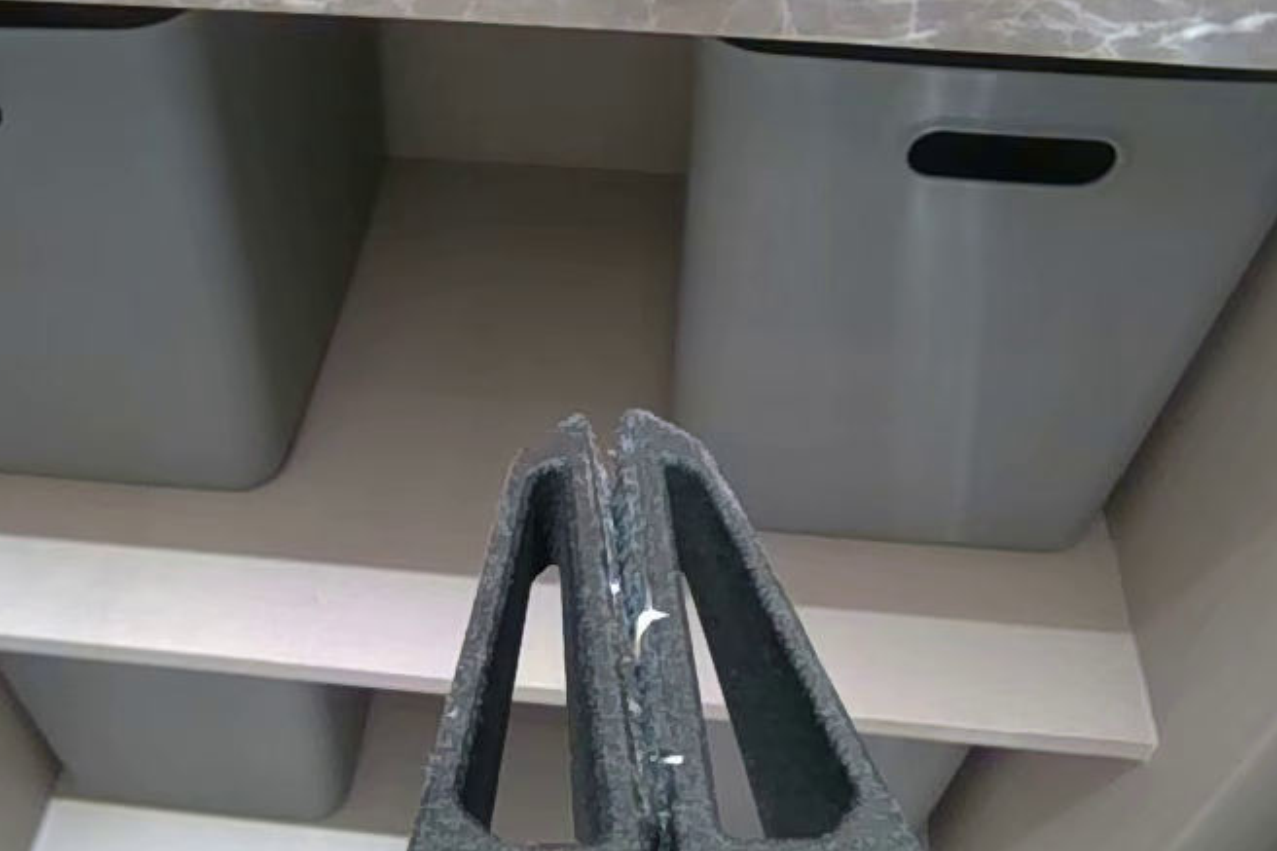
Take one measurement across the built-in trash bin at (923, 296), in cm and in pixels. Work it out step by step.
Real span ≈ 22.8 cm
Endpoints: (682, 281), (1212, 315)
Apparent span = √((1212 - 682)² + (315 - 281)²) = 531 px
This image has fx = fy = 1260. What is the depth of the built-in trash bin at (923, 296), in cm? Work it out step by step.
Depth = focal length · real span / apparent span = 1260 · 22.8 / 531 = 54.1 cm
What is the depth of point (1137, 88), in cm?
45.3
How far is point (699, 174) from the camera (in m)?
0.53
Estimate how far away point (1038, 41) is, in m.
0.30
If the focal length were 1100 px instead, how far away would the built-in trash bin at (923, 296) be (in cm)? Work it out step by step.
Depth = focal length · real span / apparent span = 1100 · 22.8 / 531 = 47.2 cm
